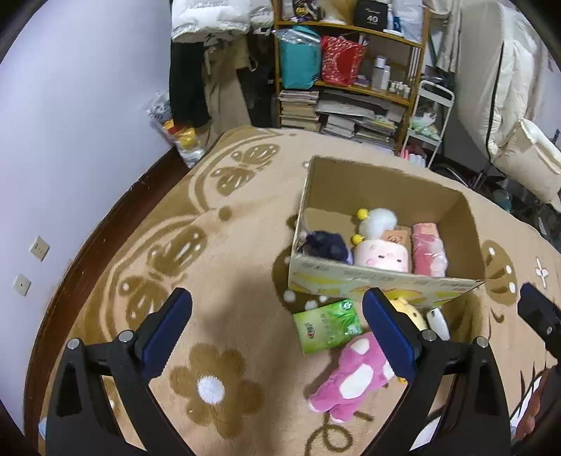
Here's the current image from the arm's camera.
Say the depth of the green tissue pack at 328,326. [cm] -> Approximately 22.6 centimeters.
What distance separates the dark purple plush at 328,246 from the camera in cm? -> Estimated at 19.7 centimeters.
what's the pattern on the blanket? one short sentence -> It has large brown flowers on a tan background.
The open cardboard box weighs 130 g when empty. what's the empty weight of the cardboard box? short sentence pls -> The box weighs 130 g when empty.
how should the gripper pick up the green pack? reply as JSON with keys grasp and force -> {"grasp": "pinch across the narrower sides", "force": "light, so the pack isn't crushed"}
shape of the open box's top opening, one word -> Rectangular
